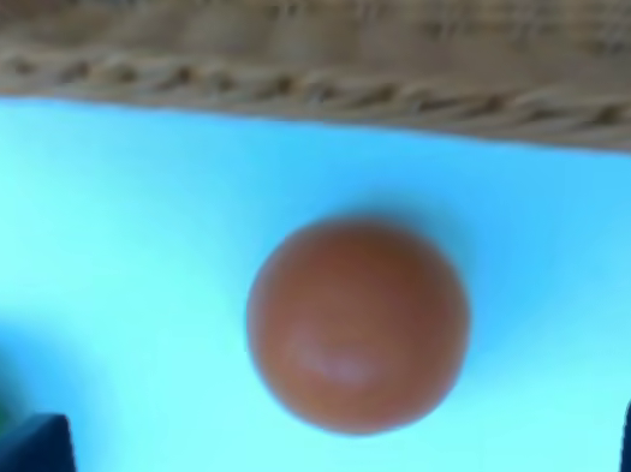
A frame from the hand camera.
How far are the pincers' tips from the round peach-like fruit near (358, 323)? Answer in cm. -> 7.3 centimetres
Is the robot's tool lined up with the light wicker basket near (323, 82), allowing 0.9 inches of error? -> nope
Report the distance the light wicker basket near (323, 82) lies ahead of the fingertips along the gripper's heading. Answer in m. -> 0.074 metres
